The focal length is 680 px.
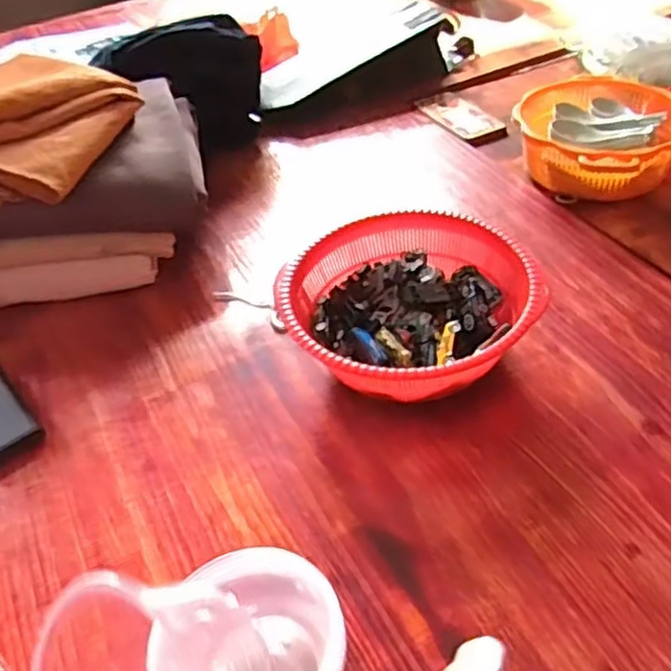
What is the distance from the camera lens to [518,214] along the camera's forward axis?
0.829 meters

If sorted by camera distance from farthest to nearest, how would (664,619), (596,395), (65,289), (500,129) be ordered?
(500,129) → (65,289) → (596,395) → (664,619)

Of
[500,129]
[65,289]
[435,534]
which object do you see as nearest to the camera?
[435,534]

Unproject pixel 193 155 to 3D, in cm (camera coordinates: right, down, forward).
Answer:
(-16.9, -21.5, 84.4)

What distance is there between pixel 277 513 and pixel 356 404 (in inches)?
5.14

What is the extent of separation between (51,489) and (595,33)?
1134mm

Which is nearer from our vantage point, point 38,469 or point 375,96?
point 38,469

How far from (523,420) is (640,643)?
0.675 feet

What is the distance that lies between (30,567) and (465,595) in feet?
1.138

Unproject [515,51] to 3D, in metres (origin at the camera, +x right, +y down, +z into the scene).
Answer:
(0.313, -0.494, 1.182)

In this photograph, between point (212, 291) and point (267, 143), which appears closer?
point (212, 291)

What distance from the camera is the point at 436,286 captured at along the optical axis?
673 millimetres

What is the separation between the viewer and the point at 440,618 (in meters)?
0.485

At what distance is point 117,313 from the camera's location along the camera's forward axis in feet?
2.517

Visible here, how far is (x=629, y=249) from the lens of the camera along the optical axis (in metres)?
0.749

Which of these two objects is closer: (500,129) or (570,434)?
(570,434)

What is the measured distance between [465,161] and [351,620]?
25.44 inches

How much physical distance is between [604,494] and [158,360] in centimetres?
44.9

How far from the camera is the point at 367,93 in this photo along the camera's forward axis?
1.052 meters

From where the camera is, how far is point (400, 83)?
1.077 meters

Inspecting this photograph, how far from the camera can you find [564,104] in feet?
2.968

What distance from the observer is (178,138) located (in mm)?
837

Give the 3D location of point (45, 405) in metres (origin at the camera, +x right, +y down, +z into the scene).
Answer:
(-0.280, 0.069, 0.685)
